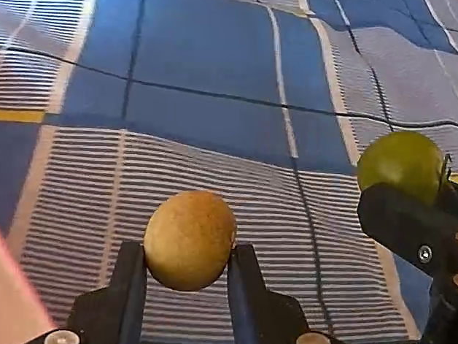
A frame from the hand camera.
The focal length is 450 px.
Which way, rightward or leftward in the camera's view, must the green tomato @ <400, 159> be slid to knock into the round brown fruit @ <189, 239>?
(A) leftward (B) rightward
(A) leftward
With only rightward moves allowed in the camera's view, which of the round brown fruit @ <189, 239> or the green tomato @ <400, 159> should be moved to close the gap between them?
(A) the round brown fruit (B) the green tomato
(A) the round brown fruit
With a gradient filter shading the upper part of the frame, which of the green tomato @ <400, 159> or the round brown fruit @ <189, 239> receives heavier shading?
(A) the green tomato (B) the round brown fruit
(A) the green tomato
